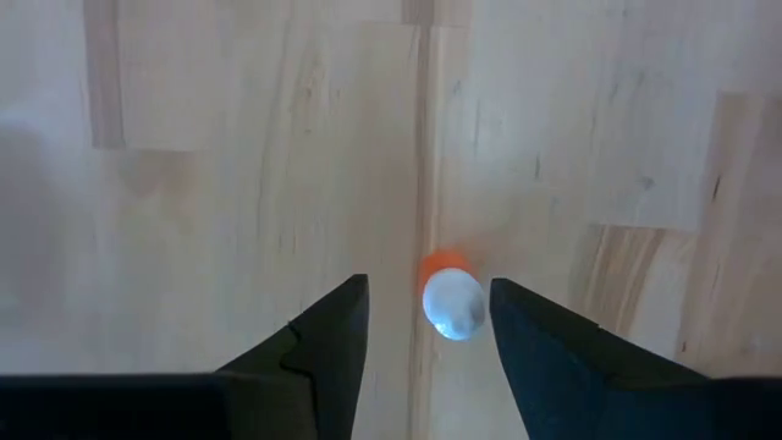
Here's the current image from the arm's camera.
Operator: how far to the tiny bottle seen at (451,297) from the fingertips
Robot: About 6 mm.
